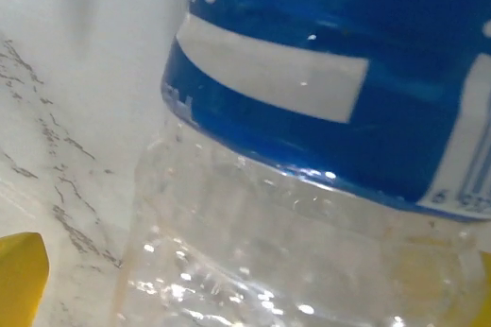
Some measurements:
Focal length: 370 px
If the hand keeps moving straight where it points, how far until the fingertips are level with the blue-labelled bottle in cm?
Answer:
0.5 centimeters
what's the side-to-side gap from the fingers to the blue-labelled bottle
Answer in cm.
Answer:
0.9 centimeters right
